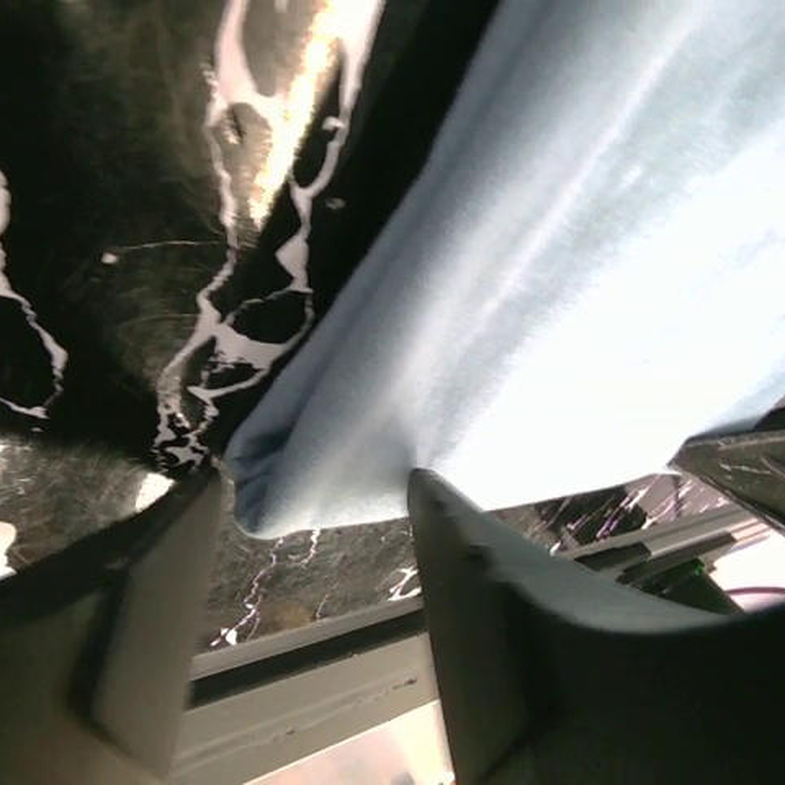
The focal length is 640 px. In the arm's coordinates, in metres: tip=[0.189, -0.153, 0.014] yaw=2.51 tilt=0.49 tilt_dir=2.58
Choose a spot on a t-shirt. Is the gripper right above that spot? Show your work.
T-shirt: at (574, 278)
Going straight down, the gripper lands at: (306, 481)
Offset right in the picture ≈ 0.066 m
Offset up in the picture ≈ 0.036 m
Picture right, in the arm's axes = (cos(yaw), sin(yaw)) = (cos(2.51), sin(2.51)) = (-0.807, 0.590)
Picture up, in the arm's axes = (-sin(yaw), cos(yaw)) = (-0.590, -0.807)
Move = offset right · picture right + offset up · picture up = 0.066 · (-0.807, 0.590) + 0.036 · (-0.590, -0.807) = (-0.075, 0.010) m
New position = tip + move = (0.189, -0.153) + (-0.075, 0.010) = (0.114, -0.143) m
Length of the move = √((-0.075)² + 0.010²) = 0.076 m
Lined up (within 0.02 m)? 0.076 ≥ 0.02, so no
